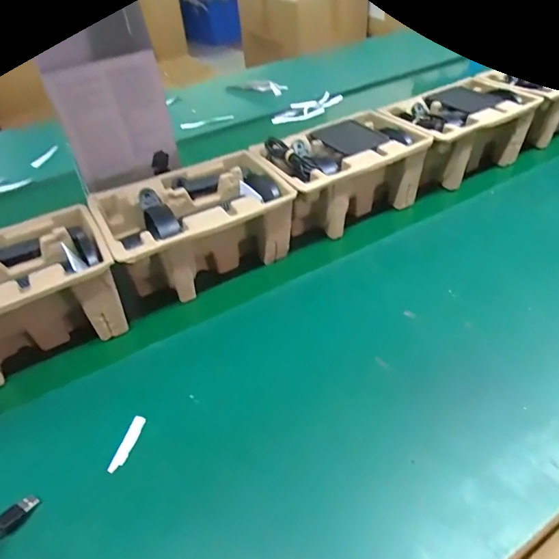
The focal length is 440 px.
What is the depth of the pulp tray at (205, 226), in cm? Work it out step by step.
Endpoints: (107, 247), (296, 192)
Real size ~ 25.3 cm
Size in the image = sqrt((296 - 107)**2 + (247 - 192)**2) = 197 px
Distance = focal length * real size / size in the image = 440 * 25.3 / 197 = 56.5 cm
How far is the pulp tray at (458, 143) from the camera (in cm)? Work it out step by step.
Endpoints: (380, 110), (541, 99)
Real size ~ 26.8 cm
Size in the image = sqrt((541 - 380)**2 + (110 - 99)**2) = 161 px
Distance = focal length * real size / size in the image = 440 * 26.8 / 161 = 73.2 cm
